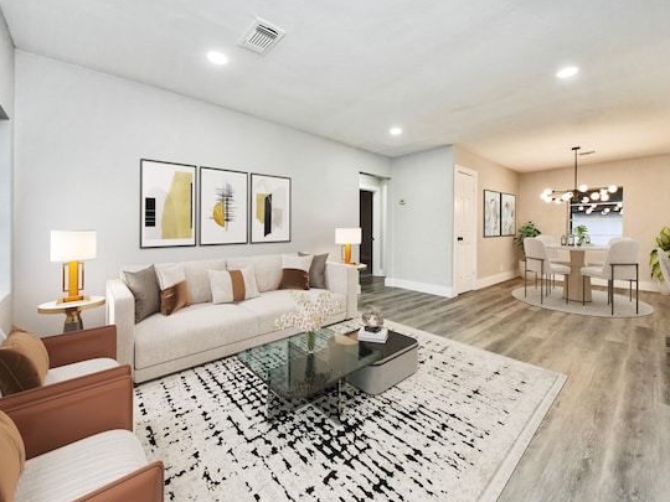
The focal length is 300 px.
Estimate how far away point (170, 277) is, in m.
2.844
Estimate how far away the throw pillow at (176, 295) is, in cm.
275.0
